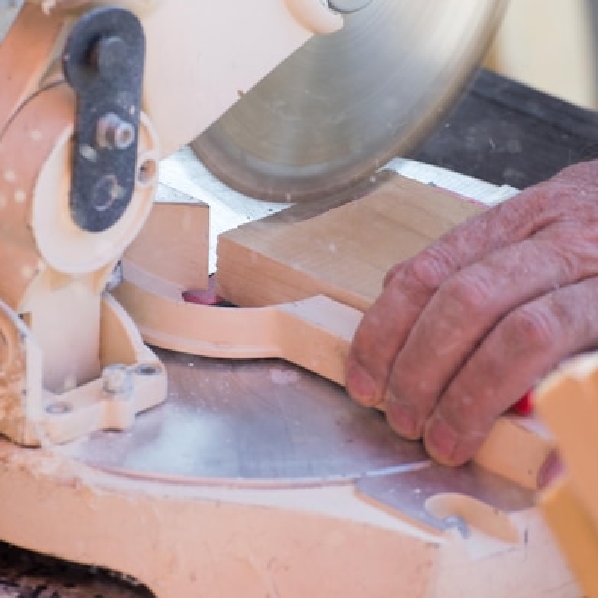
**Question:** How far off is pixel column 8, row 525 from whoever took this picture, in inches?
**Answer:** 33.7 in

**Question:** camera distance: the black pivot lever less than the wooden board being cut at column 336, row 245?
**Answer:** yes

**Question:** Are the camera and pixel column 281, row 2 separated by more than 80 in?
**Answer:** no

**Question:** Can you tell how far pixel column 270, row 453 is from the camera, in inches?
**Answer:** 34.4 in

**Question:** Depth reading at pixel column 146, row 513, in inches?
**Answer:** 33.0 in

**Question:** What's the 3D distance the wooden board being cut at column 336, row 245 to pixel column 8, row 525, in inches?
**Answer:** 9.1 in

